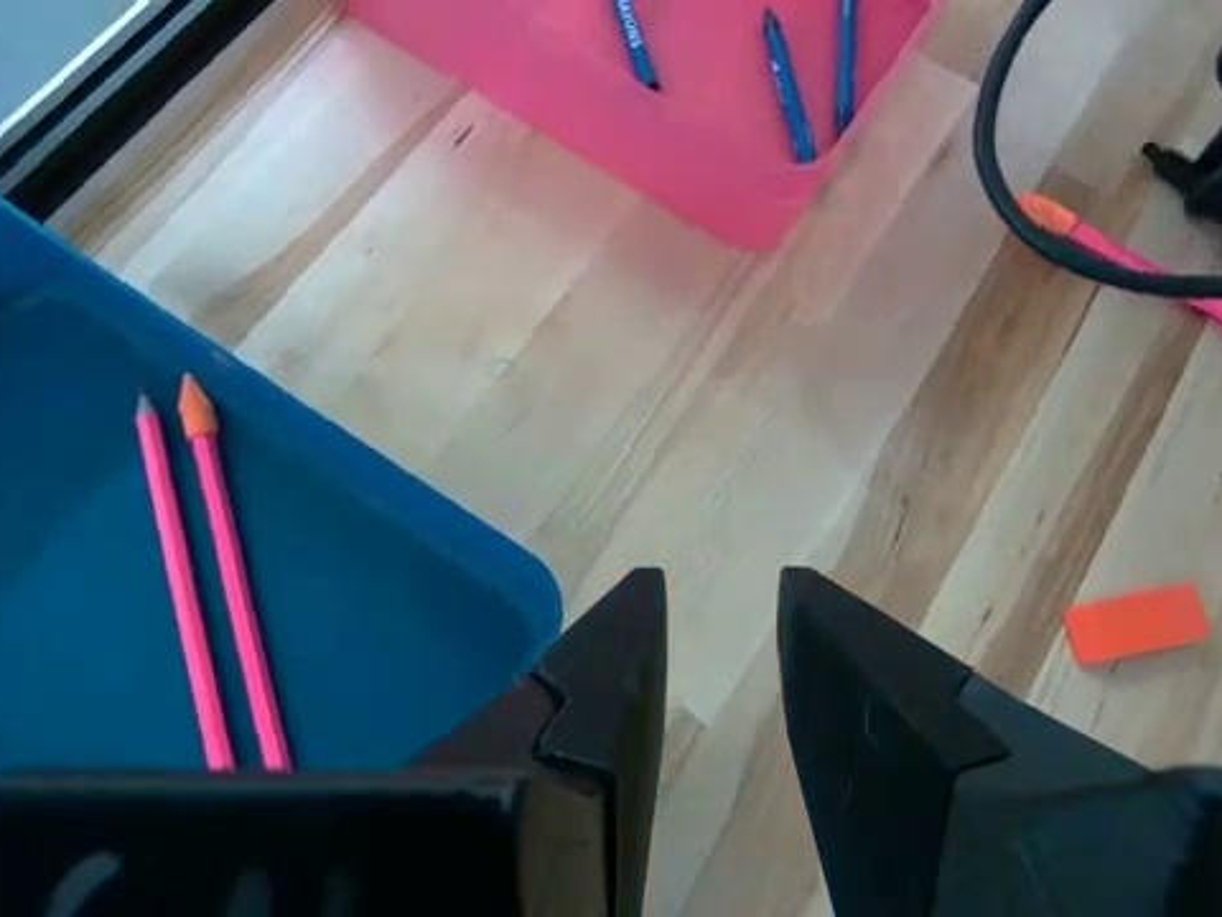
Q1. If the goal is to get the red-orange eraser farther from the photo's vertical midline, should I tap its left or right side?
[A] left [B] right
A1. A

Q2. Suppose the red-orange eraser gets nudged to the right in the picture; would it end up more centred?
[A] no [B] yes
A2. A

